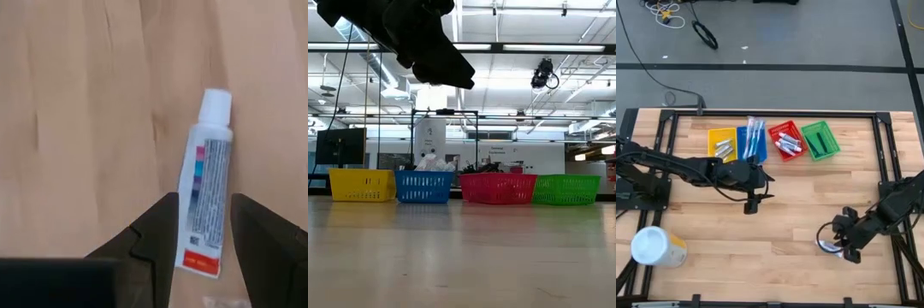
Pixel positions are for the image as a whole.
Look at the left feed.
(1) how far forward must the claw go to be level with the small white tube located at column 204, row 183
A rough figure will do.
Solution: about 4 centimeters
